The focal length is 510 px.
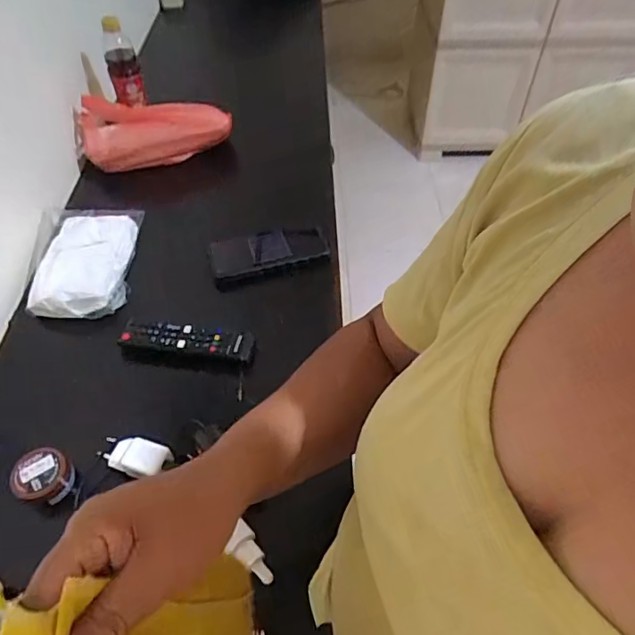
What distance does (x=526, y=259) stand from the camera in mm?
231

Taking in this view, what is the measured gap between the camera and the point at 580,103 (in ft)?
0.804

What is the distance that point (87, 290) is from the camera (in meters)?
0.664

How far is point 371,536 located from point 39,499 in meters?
0.409

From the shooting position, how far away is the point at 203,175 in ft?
3.471

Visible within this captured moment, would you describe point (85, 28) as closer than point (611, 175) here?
No

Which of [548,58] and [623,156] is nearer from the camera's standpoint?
[623,156]

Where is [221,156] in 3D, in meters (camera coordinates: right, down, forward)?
(-0.199, -0.334, 1.056)

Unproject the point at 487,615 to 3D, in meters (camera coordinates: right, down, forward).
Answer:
(0.061, 0.107, 0.183)

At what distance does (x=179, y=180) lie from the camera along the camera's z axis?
1020 mm

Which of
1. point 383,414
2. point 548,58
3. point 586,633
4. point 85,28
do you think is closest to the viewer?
point 586,633

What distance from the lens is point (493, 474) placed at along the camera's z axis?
8.16 inches

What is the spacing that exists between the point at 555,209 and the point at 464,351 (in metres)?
0.075

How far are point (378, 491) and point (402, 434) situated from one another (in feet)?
0.110

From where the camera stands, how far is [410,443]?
0.813 feet

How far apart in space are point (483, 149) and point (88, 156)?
216.2cm

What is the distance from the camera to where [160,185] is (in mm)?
1008

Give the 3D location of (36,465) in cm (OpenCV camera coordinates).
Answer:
(-28.9, 15.3, 52.2)

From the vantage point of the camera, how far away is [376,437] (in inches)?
10.97

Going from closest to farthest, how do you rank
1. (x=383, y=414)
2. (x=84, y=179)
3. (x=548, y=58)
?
1. (x=383, y=414)
2. (x=84, y=179)
3. (x=548, y=58)

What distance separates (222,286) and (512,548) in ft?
2.015

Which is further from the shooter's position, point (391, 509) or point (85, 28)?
point (85, 28)

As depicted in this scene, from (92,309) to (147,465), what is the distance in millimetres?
253
